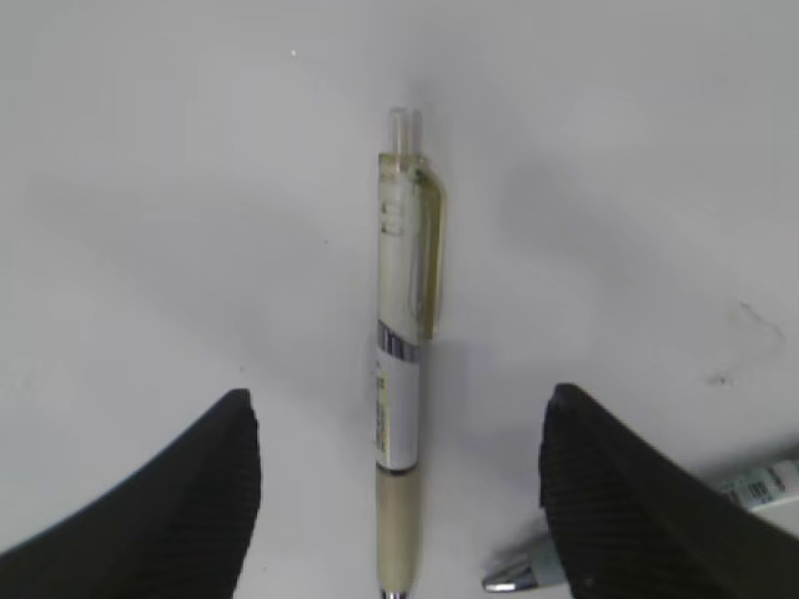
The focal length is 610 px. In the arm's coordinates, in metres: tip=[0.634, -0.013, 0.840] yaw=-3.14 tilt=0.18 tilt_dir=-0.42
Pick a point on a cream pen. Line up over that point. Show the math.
Cream pen: at (403, 373)
Spot straight below the gripper: (418, 320)
Error right in the image ≈ -0.003 m
Error up in the image ≈ -0.014 m
Image right, in the arm's axes = (cos(yaw), sin(yaw)) = (cos(-3.14), sin(-3.14)) = (-1.000, -0.002)
Image up, in the arm's axes = (-sin(yaw), cos(yaw)) = (0.002, -1.000)
Move = error right × image right + error up × image up = -0.003 × (-1.000, -0.002) + (-0.014) × (0.002, -1.000) = (0.003, 0.014) m
Target = tip + move = (0.634, -0.013) + (0.003, 0.014) = (0.637, 0.001) m
Length of the move = √(0.003² + 0.014²) = 0.014 m
Lined up already (within 0.02 m)? 0.014 < 0.02, so yes
